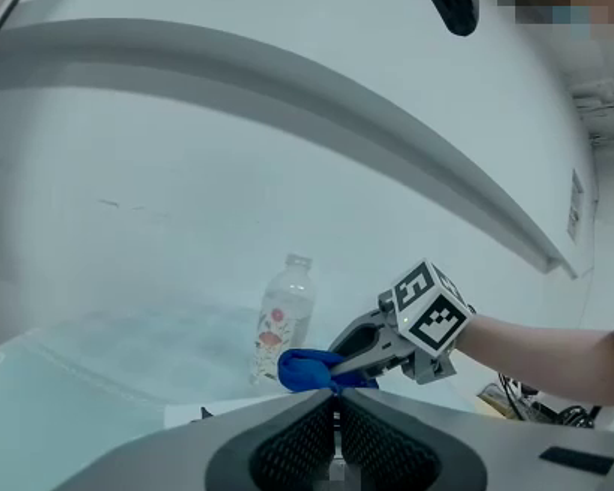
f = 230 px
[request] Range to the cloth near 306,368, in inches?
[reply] 10.3 inches
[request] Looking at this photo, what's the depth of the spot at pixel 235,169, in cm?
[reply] 66.6 centimetres
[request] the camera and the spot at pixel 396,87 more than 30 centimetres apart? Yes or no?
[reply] Yes
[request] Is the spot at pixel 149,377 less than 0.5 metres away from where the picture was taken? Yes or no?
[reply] Yes
